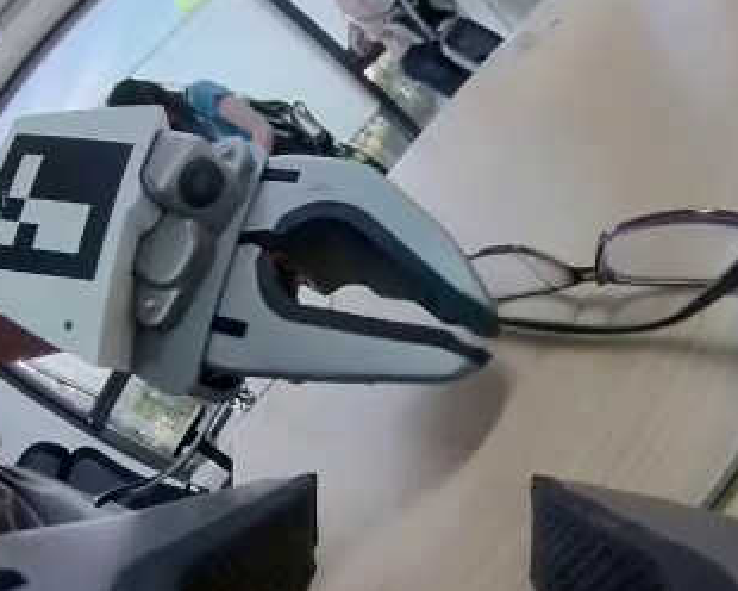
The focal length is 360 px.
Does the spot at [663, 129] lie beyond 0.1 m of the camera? yes
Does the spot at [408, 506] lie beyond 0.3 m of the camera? no
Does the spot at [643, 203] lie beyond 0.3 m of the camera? no
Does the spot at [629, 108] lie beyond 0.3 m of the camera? no
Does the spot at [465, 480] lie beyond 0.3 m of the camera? no
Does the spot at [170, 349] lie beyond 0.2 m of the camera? no
